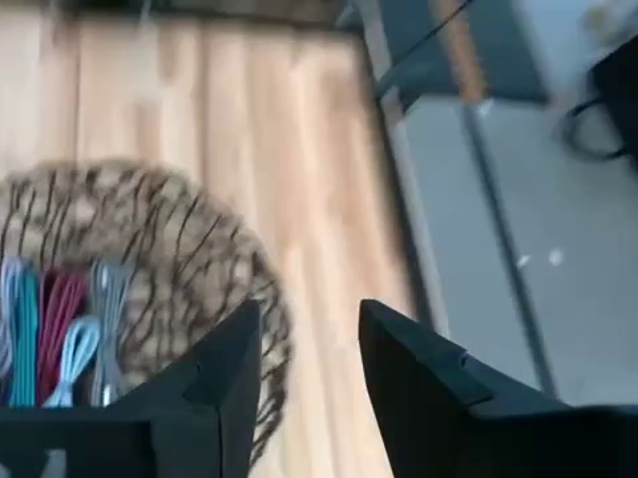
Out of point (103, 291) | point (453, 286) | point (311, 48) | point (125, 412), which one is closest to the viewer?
point (125, 412)

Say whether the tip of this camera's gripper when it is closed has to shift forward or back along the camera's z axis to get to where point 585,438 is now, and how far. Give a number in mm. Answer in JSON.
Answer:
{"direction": "back", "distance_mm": 65}

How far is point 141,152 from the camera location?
49.2 cm

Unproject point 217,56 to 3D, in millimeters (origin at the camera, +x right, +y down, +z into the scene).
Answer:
(-138, -246, 576)

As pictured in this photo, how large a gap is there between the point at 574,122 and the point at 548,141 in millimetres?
216

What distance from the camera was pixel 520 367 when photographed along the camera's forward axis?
1.670 m

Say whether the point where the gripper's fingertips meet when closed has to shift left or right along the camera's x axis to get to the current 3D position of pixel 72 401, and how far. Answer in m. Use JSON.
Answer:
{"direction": "left", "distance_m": 0.212}

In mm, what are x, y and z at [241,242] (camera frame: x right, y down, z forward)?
(-74, 3, 408)

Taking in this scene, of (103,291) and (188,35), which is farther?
(188,35)

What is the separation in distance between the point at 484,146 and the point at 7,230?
1934mm

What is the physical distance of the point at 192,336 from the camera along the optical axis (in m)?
0.443

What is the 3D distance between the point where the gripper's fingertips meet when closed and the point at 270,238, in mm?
410

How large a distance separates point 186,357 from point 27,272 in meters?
0.364

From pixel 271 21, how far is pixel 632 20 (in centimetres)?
297.7

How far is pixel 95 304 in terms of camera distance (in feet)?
1.304

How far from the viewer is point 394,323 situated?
9.2cm

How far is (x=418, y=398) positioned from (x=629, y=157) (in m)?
2.676

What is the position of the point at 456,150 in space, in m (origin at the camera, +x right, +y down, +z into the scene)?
(0.573, -0.372, 1.908)

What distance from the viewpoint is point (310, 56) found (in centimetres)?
63.3

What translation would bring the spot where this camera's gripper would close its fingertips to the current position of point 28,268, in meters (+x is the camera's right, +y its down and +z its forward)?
(-0.256, 0.007, 0.250)

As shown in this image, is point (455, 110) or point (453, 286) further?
point (455, 110)

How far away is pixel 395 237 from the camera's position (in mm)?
581

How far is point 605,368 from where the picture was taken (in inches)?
71.60

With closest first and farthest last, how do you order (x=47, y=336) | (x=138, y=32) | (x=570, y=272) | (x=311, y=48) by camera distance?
1. (x=47, y=336)
2. (x=138, y=32)
3. (x=311, y=48)
4. (x=570, y=272)

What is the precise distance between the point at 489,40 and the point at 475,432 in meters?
2.541

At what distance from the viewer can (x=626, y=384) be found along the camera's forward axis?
1.832 meters
